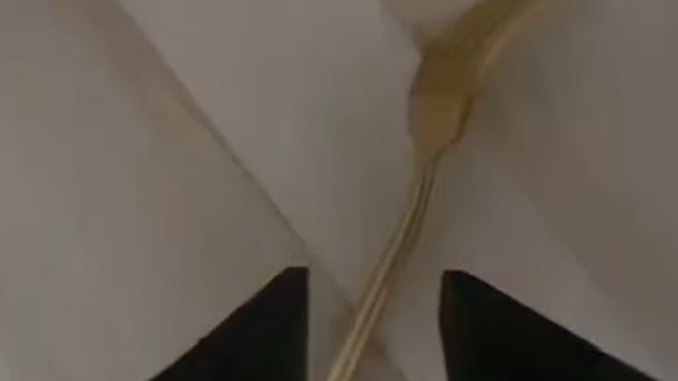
How far does the camera sit from the spot at pixel (93, 195) (centimeters)?
In this image, the depth of the spot at pixel (93, 195) is roughly 15.1cm.
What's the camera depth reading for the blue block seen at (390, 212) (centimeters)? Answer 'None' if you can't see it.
None
